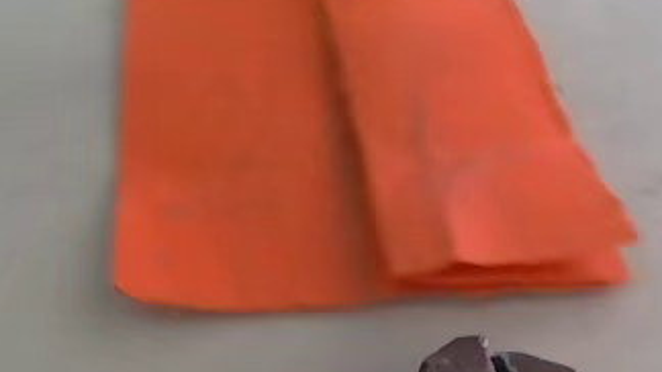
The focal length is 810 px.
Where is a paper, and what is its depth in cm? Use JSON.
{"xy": [338, 158], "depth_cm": 12.7}
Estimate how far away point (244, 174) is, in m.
0.122
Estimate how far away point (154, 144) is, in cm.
12.6
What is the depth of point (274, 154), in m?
0.124
